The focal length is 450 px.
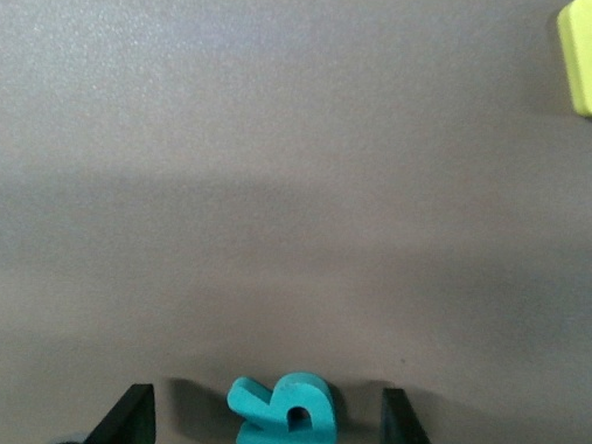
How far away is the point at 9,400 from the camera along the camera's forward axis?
16.2 cm

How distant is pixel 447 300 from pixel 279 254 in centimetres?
5.5

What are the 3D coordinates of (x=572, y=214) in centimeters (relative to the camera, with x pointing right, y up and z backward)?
(8.3, 0.2, -13.5)

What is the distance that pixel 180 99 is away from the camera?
0.462 ft

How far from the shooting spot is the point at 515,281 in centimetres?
13.9

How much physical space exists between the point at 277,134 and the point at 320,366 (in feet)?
0.251

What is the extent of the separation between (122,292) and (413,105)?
111mm

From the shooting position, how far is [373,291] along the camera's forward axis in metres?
0.144

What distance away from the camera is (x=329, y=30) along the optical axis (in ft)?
0.440

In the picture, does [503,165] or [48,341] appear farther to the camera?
[48,341]

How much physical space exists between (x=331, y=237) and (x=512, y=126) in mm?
62

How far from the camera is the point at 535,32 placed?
12.9 centimetres

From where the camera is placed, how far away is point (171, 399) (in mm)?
156

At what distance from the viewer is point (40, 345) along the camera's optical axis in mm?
157

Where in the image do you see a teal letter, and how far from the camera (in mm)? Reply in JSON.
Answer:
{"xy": [285, 416], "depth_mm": 144}

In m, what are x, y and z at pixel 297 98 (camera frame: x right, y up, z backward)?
(0.000, 0.037, -0.138)

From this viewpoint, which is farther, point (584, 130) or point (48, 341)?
point (48, 341)
